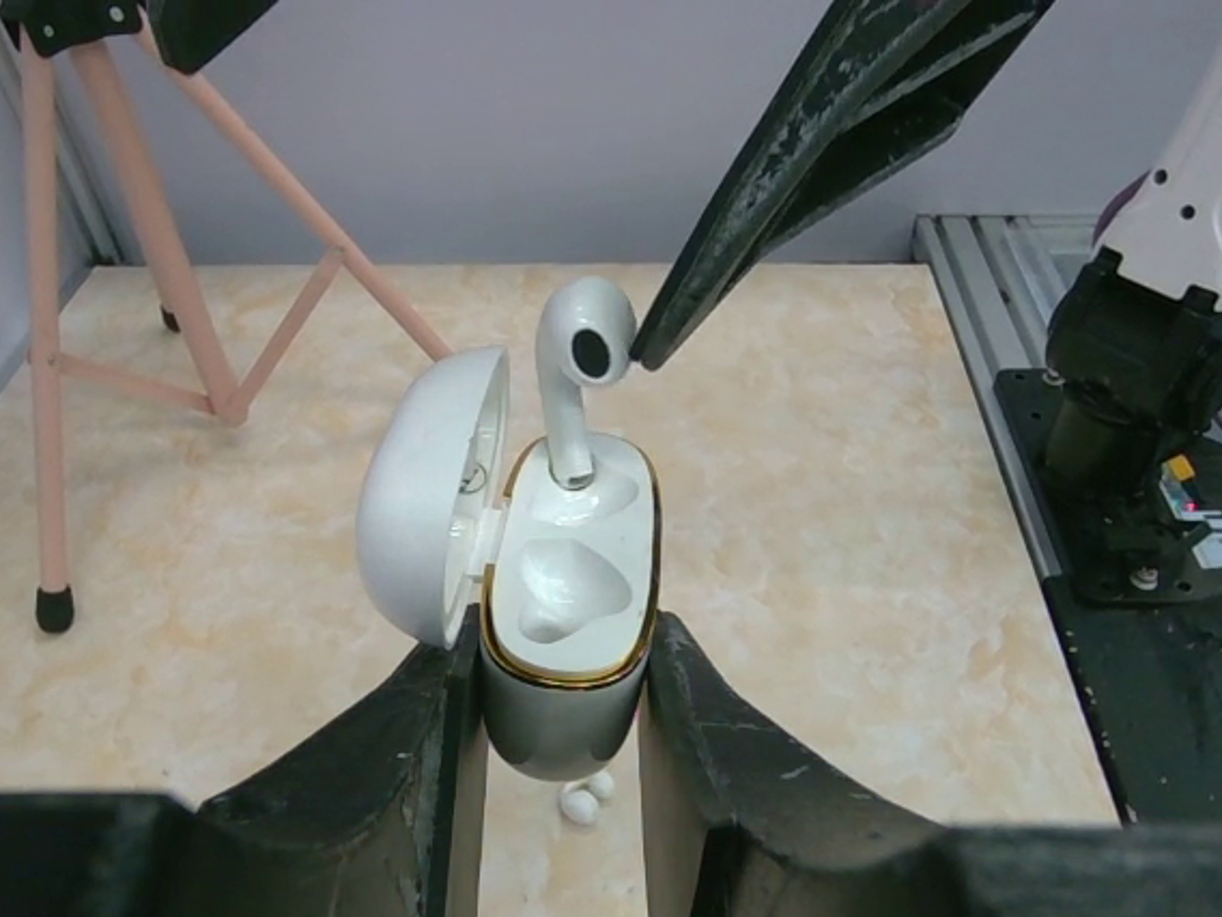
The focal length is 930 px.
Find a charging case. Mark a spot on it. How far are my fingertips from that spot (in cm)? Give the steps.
Where the fingertips would meet: at (559, 638), depth: about 14.9 cm
Charging case: at (515, 543), depth: about 12.7 cm
Ahead = object depth - fingertip depth = 12.7 - 14.9 = -2.2 cm
Right of the fingertips: about -0.6 cm
Down from the fingertips: about -1.6 cm
Straight-line distance = sqrt(ahead^2 + right^2 + down^2) = sqrt((-2.2)^2 + (-0.6)^2 + (-1.6)^2) = 2.8 cm
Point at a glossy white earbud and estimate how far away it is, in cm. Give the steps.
Location: (586, 323)
Opposite edges: (555, 478), (598, 278)
Size in the image = sqrt((598 - 555)^2 + (478 - 278)^2) = 205 px
Actual size: about 2.9 cm
Depth = focal length * actual size / size in the image = 930 * 2.9 / 205 = 13.2 cm
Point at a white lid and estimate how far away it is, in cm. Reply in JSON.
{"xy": [427, 522], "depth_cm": 10.8}
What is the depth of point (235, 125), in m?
0.479
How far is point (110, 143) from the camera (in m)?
0.476
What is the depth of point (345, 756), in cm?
9.0
